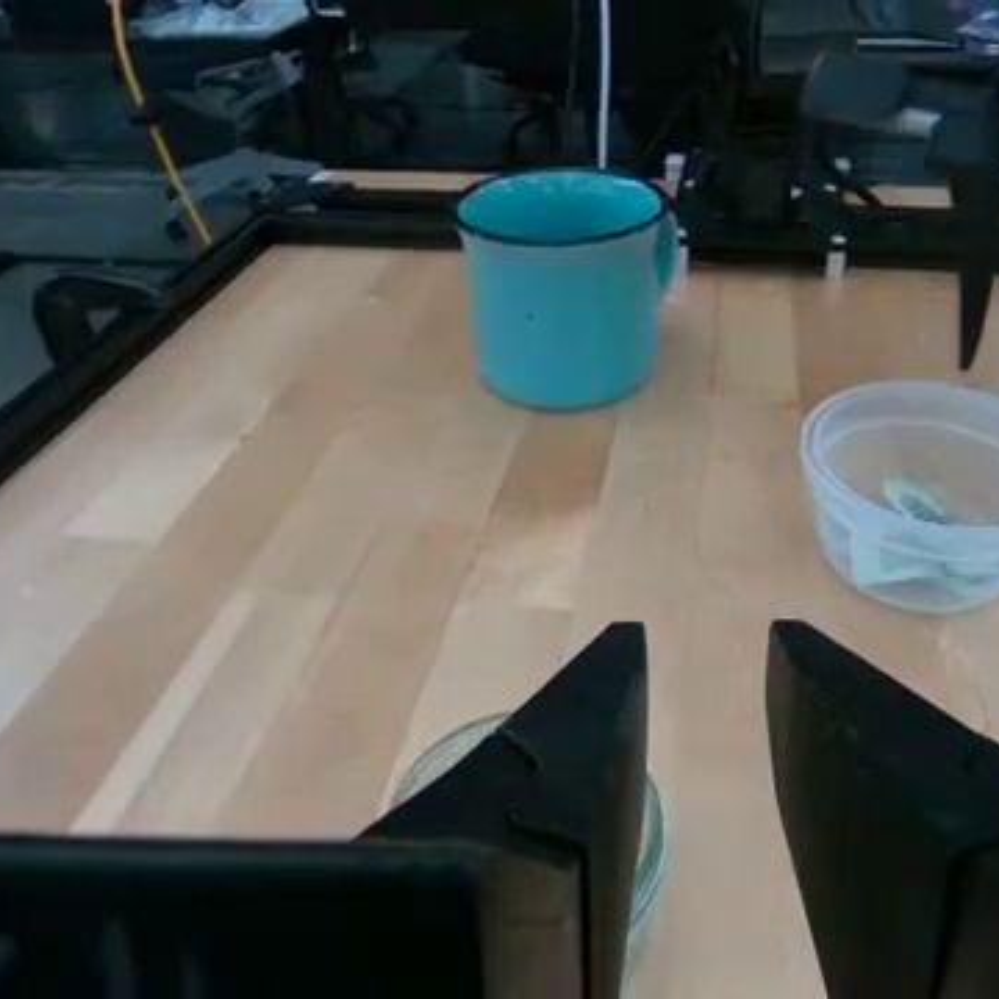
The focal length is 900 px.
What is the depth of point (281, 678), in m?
0.332
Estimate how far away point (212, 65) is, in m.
1.675
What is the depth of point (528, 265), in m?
0.422
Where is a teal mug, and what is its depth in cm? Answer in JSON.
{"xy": [556, 303], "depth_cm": 43.5}
